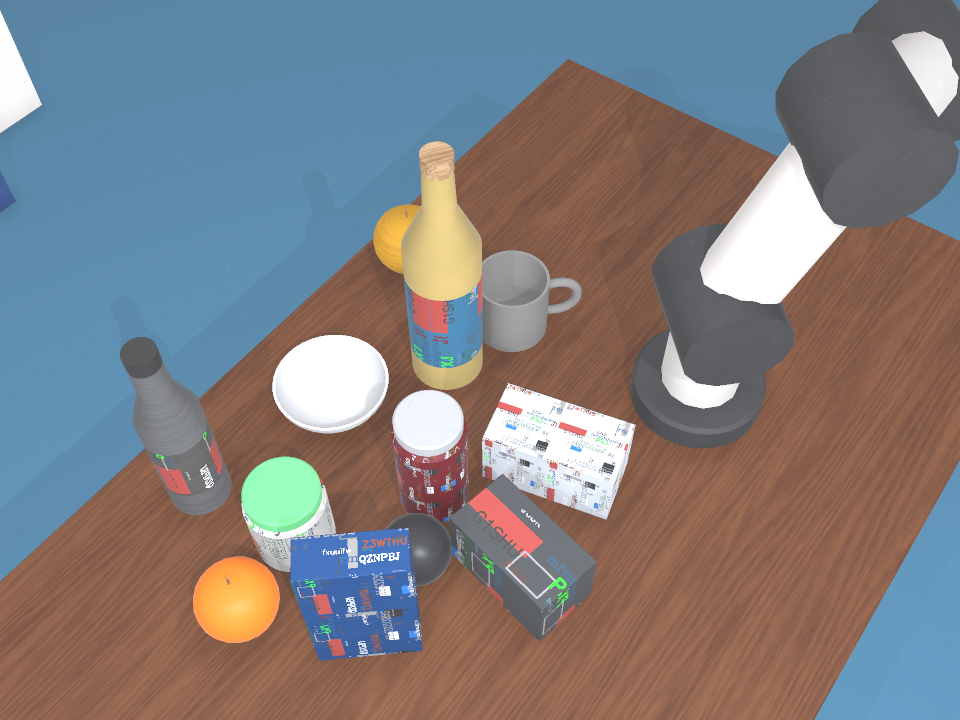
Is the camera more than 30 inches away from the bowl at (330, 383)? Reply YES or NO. YES.
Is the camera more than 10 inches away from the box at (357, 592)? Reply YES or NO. YES.
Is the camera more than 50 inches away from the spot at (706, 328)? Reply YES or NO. NO.
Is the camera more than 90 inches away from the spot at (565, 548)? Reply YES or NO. NO.
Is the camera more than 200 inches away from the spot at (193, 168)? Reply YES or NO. NO.
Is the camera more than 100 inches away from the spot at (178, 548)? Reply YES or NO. NO.
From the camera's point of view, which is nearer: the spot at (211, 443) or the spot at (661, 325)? Between the spot at (211, 443) and the spot at (661, 325), the one more in the foreground is the spot at (211, 443).
